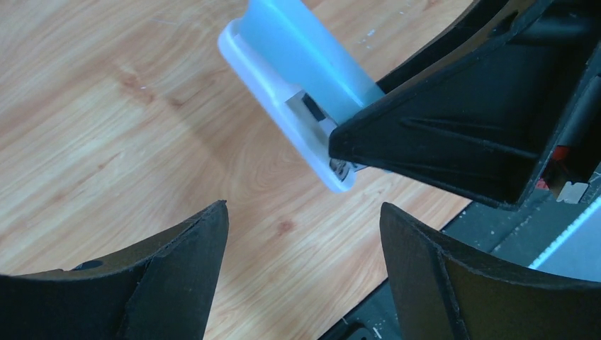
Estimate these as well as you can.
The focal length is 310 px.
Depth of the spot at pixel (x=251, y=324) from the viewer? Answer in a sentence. As far as I can tell, the spot at pixel (x=251, y=324) is 0.285 m from the camera.
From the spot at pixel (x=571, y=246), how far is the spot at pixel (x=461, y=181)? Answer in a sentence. The segment joining the spot at pixel (x=571, y=246) and the spot at pixel (x=461, y=181) has a length of 0.384 m.
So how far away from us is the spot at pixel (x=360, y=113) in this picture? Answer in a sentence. The depth at the spot at pixel (x=360, y=113) is 0.132 m.
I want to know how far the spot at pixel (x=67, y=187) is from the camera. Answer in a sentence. The z-distance from the camera to the spot at pixel (x=67, y=187) is 0.233 m.
